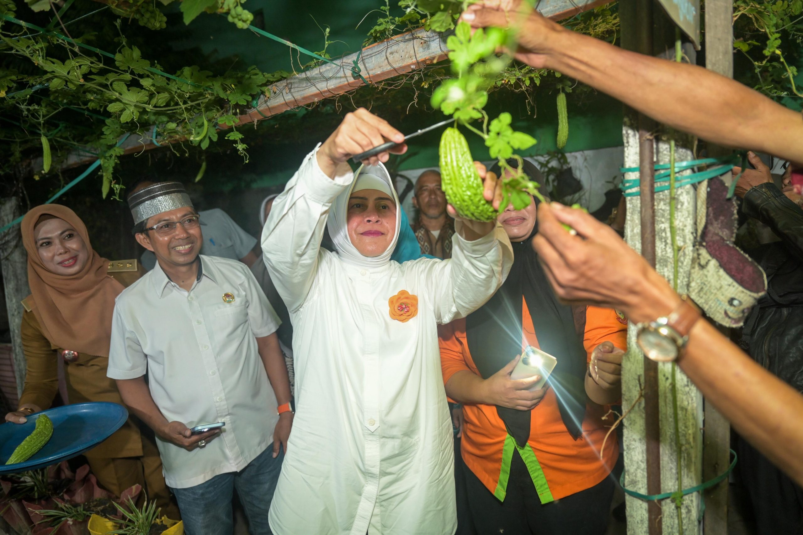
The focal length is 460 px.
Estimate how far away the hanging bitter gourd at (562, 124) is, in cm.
272.5
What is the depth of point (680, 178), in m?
1.321
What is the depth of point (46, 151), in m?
3.180
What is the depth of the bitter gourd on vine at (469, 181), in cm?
132.5
